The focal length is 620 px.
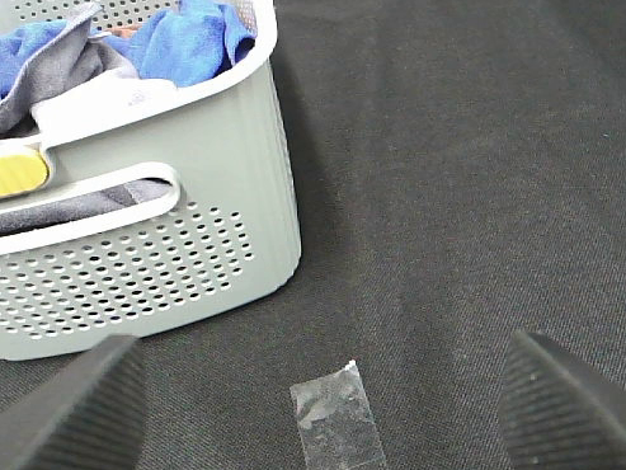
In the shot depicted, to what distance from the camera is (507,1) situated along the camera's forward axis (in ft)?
2.070

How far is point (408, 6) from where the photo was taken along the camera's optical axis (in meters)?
0.648

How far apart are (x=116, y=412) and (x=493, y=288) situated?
1.145 ft

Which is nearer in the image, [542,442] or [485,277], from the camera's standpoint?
[542,442]

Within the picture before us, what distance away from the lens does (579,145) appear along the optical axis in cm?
49.2

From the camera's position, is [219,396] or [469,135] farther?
[469,135]

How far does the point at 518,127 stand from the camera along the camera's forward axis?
1.687 ft

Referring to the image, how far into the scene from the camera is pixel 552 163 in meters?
0.484

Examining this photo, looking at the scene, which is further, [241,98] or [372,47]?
[372,47]

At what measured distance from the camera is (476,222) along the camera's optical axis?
45.7cm

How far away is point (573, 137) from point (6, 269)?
1.364 feet

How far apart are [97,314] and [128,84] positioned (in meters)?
0.155

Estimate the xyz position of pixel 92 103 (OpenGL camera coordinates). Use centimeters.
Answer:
(-14.7, 8.7, -41.8)

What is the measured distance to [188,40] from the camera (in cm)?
49.9

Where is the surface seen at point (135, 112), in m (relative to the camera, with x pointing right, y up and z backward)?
(-0.079, 0.054, -0.279)

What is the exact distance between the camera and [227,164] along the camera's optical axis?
1.082 ft

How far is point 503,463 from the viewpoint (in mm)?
350

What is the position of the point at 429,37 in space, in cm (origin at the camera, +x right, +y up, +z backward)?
(11.5, 19.4, -60.9)

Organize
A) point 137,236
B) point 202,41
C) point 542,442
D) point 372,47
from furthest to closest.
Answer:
point 372,47, point 202,41, point 137,236, point 542,442

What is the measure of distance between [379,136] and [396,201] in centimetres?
7.6

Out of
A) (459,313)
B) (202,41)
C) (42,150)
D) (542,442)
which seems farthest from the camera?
(202,41)

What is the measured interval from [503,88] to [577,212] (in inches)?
5.93

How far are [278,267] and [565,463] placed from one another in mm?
328
